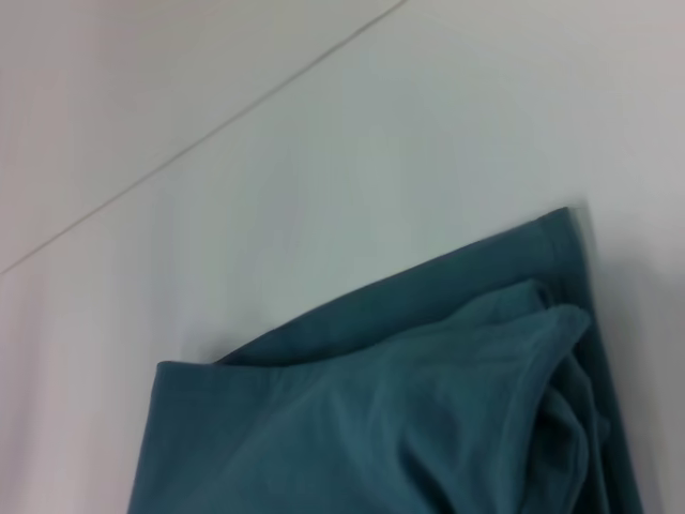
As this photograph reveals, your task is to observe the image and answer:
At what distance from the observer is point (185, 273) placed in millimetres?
446

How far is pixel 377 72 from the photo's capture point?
1.160 feet

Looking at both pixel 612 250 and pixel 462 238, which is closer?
pixel 612 250

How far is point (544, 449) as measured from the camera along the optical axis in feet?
0.74

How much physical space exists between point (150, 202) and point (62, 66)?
0.907 feet

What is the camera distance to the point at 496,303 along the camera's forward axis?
25.6 cm

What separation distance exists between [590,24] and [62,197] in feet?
1.65

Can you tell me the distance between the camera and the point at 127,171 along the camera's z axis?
1.749ft

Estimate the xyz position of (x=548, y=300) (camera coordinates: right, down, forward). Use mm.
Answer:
(76, 15, 247)

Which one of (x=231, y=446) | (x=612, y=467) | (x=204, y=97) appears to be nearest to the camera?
(x=612, y=467)

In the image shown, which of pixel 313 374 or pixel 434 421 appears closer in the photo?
pixel 434 421

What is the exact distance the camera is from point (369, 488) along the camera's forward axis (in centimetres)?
27.0

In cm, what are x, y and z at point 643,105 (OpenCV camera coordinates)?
(11.2, -5.8, 24.7)

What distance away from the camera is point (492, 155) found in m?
0.29

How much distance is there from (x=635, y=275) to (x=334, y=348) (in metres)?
0.14

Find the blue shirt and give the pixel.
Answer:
(428, 406)

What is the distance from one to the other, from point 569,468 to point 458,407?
4.2 centimetres

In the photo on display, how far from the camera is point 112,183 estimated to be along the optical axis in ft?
1.80
